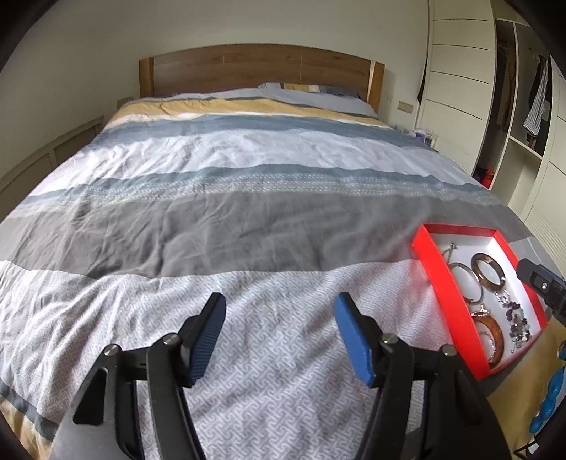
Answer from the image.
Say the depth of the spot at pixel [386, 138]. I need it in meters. 0.807 m
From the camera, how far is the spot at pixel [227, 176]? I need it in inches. 14.6 in
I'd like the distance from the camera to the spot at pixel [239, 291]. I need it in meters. 0.189 m
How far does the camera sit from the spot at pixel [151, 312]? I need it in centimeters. 15.9 cm
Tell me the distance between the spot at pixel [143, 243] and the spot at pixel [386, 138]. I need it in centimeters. 94.0 cm
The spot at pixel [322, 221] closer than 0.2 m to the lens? nope
